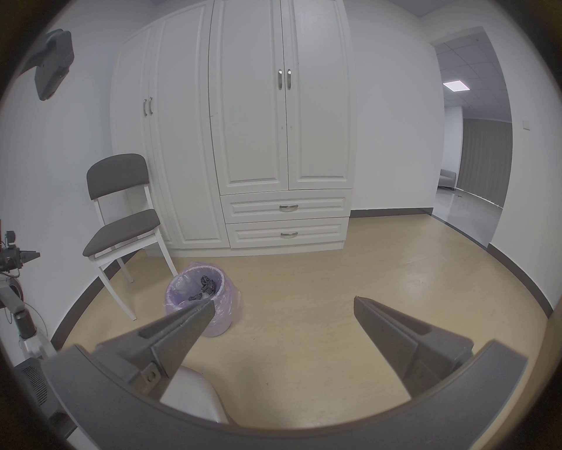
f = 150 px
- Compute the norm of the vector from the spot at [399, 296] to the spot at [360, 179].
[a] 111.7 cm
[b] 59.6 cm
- [a]
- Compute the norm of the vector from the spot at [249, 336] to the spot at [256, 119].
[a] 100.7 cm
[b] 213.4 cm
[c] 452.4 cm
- [a]
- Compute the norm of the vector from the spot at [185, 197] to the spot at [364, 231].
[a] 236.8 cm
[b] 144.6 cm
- [b]
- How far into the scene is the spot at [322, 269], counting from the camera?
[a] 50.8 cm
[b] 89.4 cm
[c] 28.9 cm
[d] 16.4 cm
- [b]
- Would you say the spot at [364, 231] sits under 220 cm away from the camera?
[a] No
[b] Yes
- [b]
